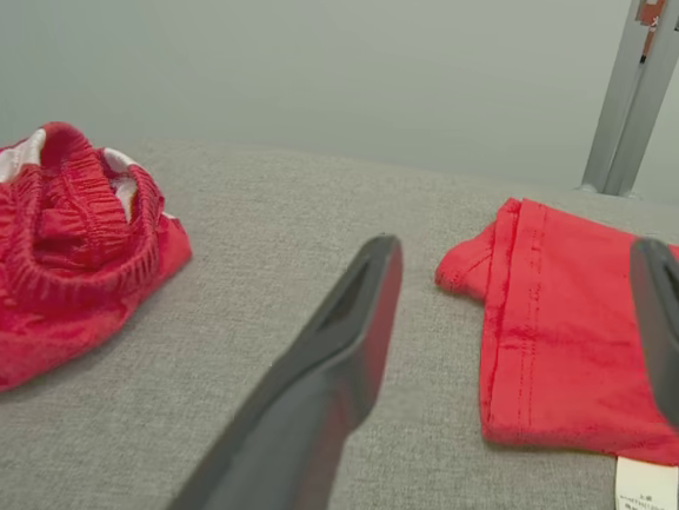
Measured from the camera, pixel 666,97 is 64.9 centimetres away.
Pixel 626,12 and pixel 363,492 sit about 63.0 centimetres from each other.
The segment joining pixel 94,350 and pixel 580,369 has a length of 21.6 centimetres.
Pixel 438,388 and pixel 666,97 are 59.4 centimetres apart.
